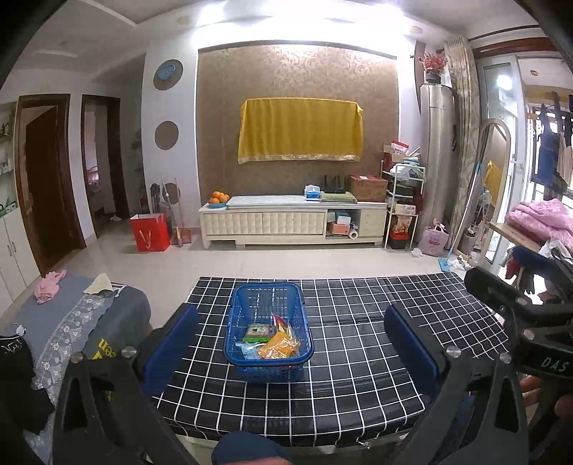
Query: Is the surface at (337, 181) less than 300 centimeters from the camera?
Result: yes
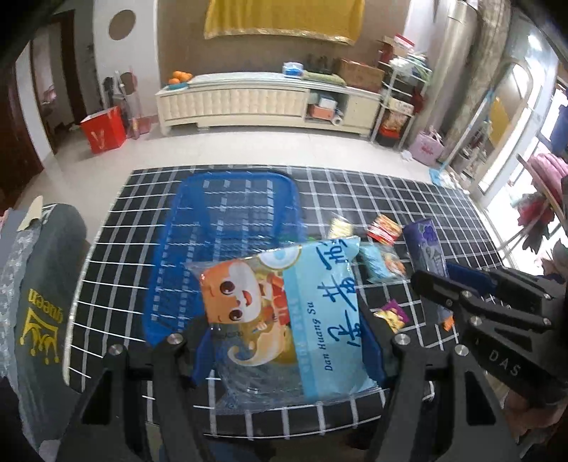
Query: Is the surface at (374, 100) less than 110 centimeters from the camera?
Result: no
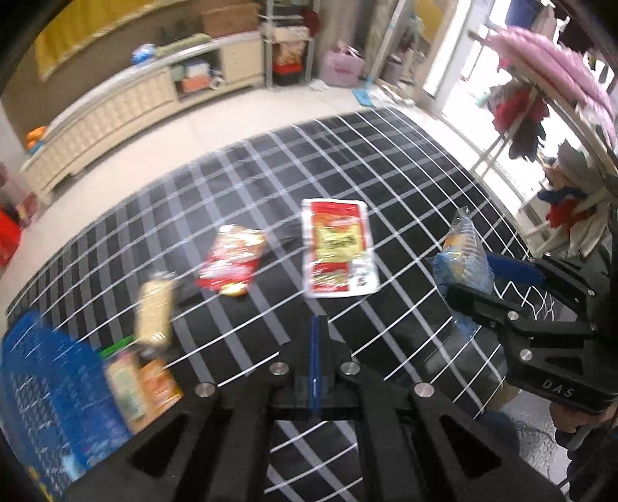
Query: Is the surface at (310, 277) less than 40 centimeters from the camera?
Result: yes
